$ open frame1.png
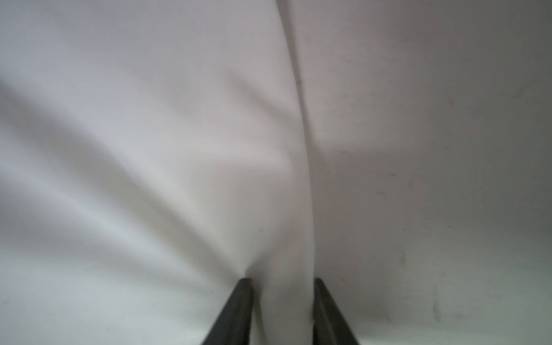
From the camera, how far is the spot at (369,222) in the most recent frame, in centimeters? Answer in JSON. {"estimate_cm": 9.2}
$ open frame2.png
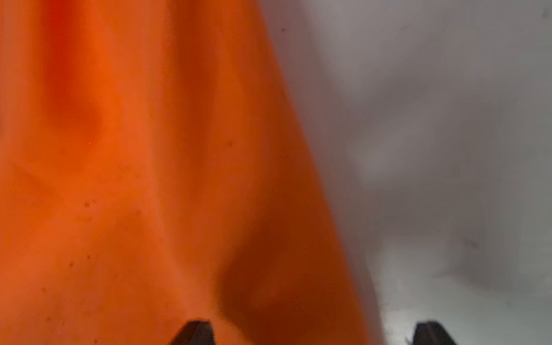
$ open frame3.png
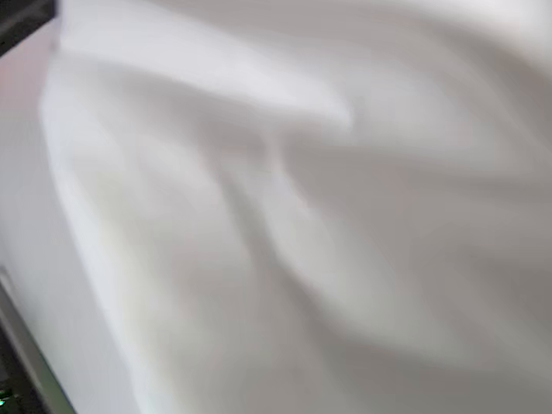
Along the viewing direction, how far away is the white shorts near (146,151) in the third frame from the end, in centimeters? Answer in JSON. {"estimate_cm": 8.4}
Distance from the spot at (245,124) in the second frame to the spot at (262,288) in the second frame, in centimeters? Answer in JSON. {"estimate_cm": 4.4}
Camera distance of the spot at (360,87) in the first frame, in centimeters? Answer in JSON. {"estimate_cm": 8.6}
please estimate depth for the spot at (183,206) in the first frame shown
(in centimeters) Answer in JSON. {"estimate_cm": 8.7}
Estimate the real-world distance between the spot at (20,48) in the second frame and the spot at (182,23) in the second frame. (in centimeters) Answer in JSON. {"estimate_cm": 4.9}
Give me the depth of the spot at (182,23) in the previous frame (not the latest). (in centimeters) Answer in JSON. {"estimate_cm": 10.4}
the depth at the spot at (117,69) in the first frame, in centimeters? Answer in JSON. {"estimate_cm": 8.2}
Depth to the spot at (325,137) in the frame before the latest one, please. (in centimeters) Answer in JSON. {"estimate_cm": 11.6}
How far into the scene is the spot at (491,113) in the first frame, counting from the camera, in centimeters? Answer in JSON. {"estimate_cm": 8.6}
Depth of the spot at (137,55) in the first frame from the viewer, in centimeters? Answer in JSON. {"estimate_cm": 8.2}
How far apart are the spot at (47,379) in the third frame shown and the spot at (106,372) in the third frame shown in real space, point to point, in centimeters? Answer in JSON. {"estimate_cm": 9.3}
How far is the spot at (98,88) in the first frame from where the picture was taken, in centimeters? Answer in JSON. {"estimate_cm": 8.2}
